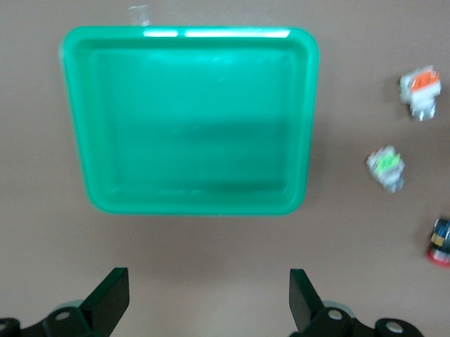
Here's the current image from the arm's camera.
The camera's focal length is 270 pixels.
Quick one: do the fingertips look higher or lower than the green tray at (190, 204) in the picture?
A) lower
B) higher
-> A)
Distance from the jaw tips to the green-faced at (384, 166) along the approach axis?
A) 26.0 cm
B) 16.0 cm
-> A)
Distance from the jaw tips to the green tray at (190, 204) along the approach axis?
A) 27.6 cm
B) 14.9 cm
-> A)
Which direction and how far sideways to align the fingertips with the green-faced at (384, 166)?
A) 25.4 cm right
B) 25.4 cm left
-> A)
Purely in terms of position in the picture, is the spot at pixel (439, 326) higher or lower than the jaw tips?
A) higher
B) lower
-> B)
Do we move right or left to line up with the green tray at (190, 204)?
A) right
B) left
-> B)
